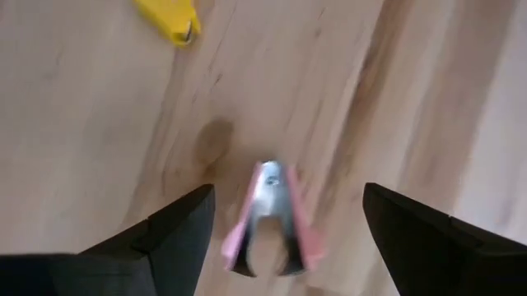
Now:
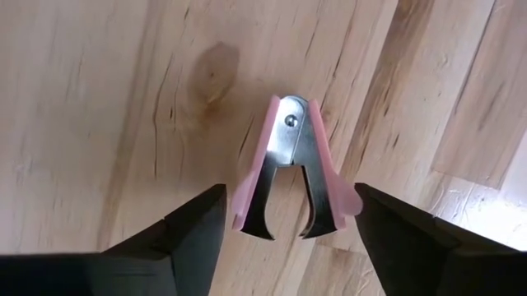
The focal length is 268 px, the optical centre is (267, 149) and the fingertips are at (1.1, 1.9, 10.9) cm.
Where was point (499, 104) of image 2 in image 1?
[437, 166]
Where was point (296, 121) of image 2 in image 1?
[275, 181]
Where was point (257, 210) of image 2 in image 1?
[242, 253]
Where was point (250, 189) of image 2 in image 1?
[238, 236]
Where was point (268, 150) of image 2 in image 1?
[252, 203]
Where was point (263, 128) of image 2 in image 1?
[249, 186]
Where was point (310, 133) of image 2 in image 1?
[285, 191]
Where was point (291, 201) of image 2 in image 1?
[270, 247]
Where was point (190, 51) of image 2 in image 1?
[195, 124]
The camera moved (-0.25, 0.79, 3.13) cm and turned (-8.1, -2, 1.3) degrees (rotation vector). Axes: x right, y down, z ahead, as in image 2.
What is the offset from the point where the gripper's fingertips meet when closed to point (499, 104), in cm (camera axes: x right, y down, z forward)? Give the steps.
Match in image 1: (437, 166)
Lens distortion: small
With the camera's turn undone = (437, 166) rotated by (8.1, 2, -1.3) degrees = (451, 124)
Disparity in x = 451 − 499 = -48 px
Pixels from centre = 451 − 267 = 184 px
Depth = (focal length × move right − pixels from centre × move ahead) ÷ disparity = (268 × (-0.25) − 184 × 3.13) ÷ (-48) = (-67 − 575.92) ÷ (-48) = -642.92 ÷ (-48) = 13.4 cm
Right of the camera = (x − centre x) × depth ÷ focal length = (499 − 267) × 13.4 ÷ 268 = 11.6 cm
Down from the camera = (y − centre y) × depth ÷ focal length = (104 − 149) × 13.4 ÷ 268 = -2.2 cm
From the fingertips = (right, down, depth) − fingertips = (11.6, -2.2, 13.4) − (1.1, 1.9, 10.9) = (10.5, -4.1, 2.5) cm
Between the fingers? no
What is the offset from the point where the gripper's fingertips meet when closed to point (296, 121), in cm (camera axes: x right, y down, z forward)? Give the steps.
Match in image 1: (275, 181)
Lens distortion: small
With the camera's turn undone = (275, 181) rotated by (8.1, 2, -1.3) degrees = (285, 143)
Disparity in y = 143 − 121 = 22 px
Pixels from centre = 143 − 149 = -6 px
Depth = (focal length × move down − pixels from centre × move ahead) ÷ disparity = (268 × 0.79 − (-6) × 3.13) ÷ 22 = (211.72 − (-18.78)) ÷ 22 = 230.5 ÷ 22 = 10.5 cm
Right of the camera = (x − centre x) × depth ÷ focal length = (296 − 267) × 10.5 ÷ 268 = 1.1 cm
Down from the camera = (y − centre y) × depth ÷ focal length = (121 − 149) × 10.5 ÷ 268 = -1.1 cm
From the fingertips = (right, down, depth) − fingertips = (1.1, -1.1, 10.5) − (1.1, 1.9, 10.9) = (0.0, -3.0, -0.4) cm
Between the fingers? no
